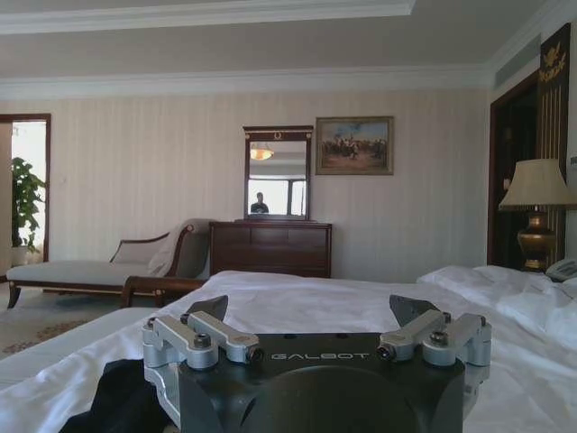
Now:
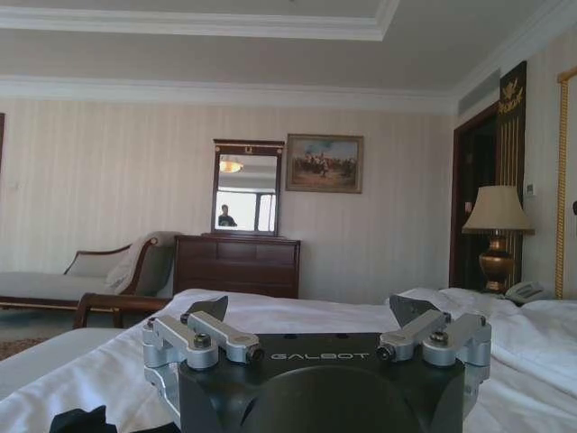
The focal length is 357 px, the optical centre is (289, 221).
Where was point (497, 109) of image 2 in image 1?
[537, 78]
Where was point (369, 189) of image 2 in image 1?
[400, 170]
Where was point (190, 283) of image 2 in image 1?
[225, 268]
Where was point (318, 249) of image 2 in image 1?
[350, 232]
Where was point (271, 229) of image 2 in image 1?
[303, 213]
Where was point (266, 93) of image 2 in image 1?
[293, 78]
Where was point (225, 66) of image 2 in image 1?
[252, 53]
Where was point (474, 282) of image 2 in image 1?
[514, 260]
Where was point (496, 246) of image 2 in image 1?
[536, 223]
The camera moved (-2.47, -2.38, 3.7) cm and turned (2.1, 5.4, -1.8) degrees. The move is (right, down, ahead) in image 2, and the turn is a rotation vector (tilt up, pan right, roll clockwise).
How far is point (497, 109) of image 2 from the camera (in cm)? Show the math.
Same point in image 1: (537, 78)
Lens distortion: small
With the camera's turn undone = (537, 78) rotated by (-2.1, -5.4, 1.8) degrees = (491, 107)
Disparity in x = 491 - 497 = -6 px, too small to triangulate
Estimated depth ≈ 285.7 cm
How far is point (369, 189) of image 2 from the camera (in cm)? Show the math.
Same point in image 1: (400, 170)
Lens distortion: small
With the camera's turn undone = (400, 170) rotated by (-2.1, -5.4, 1.8) degrees = (365, 187)
Disparity in x = 365 - 369 = -4 px, too small to triangulate
Estimated depth ≈ 369.3 cm
